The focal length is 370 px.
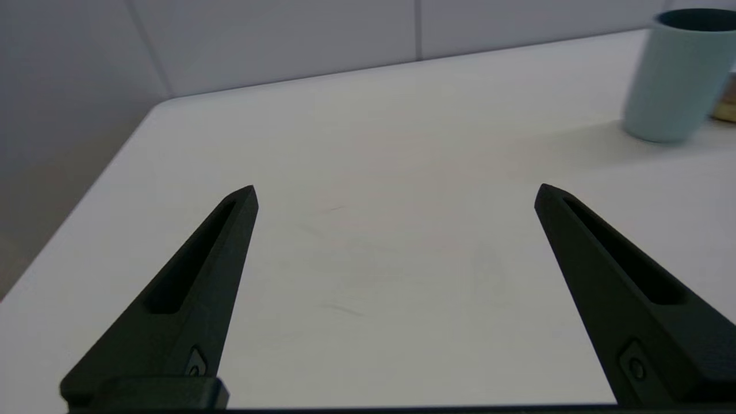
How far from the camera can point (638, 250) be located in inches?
3.43

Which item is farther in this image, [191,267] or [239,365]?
[239,365]

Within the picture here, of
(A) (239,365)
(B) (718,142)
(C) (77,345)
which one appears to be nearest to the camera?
(A) (239,365)

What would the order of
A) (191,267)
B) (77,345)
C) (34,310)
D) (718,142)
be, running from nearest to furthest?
(191,267) → (77,345) → (34,310) → (718,142)

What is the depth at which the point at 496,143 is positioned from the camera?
1.285 ft

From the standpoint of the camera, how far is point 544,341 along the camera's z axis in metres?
0.220

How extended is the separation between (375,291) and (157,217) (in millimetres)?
237

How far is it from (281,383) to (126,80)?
1.850 ft

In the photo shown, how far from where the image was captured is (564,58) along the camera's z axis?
54.7 cm

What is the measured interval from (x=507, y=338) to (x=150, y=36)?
0.610m

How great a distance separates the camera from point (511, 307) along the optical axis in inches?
9.48

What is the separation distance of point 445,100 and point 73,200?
68.5 cm

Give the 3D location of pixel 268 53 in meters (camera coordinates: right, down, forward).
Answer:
(-0.163, -0.245, 0.571)

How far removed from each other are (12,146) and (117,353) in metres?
0.783

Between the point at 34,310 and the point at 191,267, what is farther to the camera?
the point at 34,310

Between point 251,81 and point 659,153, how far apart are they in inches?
21.62

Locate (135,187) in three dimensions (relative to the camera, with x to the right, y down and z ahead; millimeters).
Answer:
(-261, -27, 404)

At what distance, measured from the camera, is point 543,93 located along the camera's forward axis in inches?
18.36

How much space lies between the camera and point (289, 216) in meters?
0.336

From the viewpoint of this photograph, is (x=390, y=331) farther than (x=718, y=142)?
No

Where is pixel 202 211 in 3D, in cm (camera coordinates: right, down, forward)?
(-16.6, 0.0, 35.7)

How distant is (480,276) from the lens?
26.2cm

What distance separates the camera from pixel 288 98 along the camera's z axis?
0.544 meters
